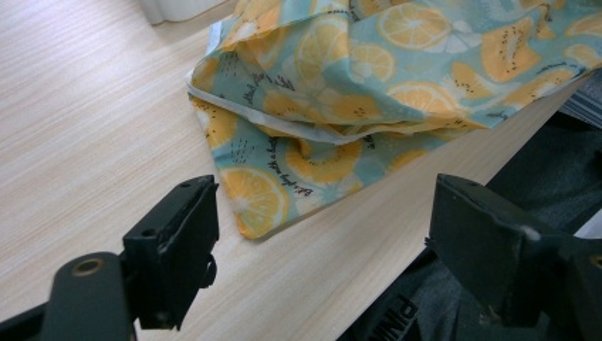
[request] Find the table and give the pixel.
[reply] 85,107
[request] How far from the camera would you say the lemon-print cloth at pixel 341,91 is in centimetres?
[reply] Roughly 12.7 centimeters
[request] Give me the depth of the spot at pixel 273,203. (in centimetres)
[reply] Roughly 17.6 centimeters
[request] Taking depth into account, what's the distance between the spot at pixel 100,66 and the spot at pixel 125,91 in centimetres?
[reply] Roughly 3.7 centimeters
